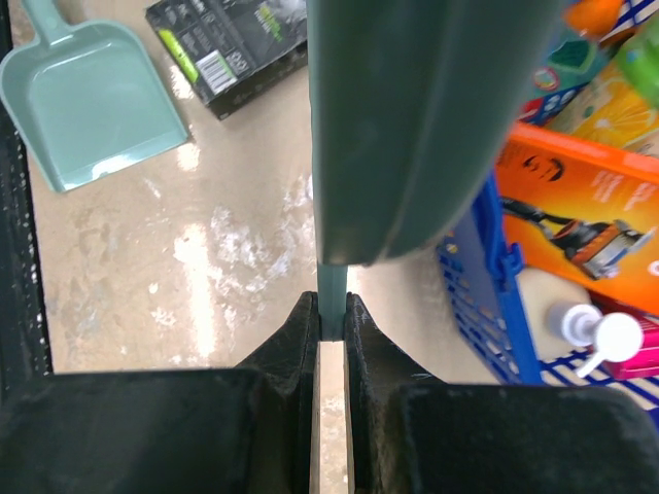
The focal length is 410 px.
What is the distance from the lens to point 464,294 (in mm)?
359

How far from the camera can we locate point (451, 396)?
33 mm

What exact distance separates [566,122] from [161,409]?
0.35m

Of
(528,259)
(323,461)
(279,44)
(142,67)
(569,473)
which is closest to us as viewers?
(569,473)

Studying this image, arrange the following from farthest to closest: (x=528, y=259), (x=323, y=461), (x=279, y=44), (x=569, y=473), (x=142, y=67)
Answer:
(x=323, y=461), (x=142, y=67), (x=279, y=44), (x=528, y=259), (x=569, y=473)

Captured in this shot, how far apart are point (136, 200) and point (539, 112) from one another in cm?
37.5

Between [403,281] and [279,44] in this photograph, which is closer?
[279,44]

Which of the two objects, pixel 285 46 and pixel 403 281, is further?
pixel 403 281

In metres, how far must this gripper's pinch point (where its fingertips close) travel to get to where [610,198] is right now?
0.22

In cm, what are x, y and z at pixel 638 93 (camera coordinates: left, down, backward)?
(-19.3, -10.3, -25.6)

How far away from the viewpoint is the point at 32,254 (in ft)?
1.31

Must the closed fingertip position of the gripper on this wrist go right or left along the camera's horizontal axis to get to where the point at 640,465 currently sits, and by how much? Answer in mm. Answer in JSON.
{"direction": "right", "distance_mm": 24}

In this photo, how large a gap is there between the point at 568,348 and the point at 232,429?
13.57 inches

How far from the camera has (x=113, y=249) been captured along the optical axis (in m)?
0.41

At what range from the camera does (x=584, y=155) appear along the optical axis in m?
0.26

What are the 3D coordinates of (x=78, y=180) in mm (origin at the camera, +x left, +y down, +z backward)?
(259, -73, -401)

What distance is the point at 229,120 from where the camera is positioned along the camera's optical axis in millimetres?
411

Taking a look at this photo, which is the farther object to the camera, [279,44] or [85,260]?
[85,260]

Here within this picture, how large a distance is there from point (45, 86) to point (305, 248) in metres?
0.30

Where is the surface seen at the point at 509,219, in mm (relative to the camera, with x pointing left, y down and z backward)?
(-131, -26, -309)

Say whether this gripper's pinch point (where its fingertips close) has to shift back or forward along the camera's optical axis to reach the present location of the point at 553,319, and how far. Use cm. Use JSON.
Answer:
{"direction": "forward", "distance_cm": 14.3}

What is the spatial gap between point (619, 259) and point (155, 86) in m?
0.43

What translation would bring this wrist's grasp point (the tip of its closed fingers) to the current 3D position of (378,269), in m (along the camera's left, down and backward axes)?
(-0.044, -0.001, -0.279)

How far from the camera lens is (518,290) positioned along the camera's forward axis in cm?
23.2

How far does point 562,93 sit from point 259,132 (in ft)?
0.90

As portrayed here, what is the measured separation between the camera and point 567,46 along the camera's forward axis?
323 mm

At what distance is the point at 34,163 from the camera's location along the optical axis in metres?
0.40
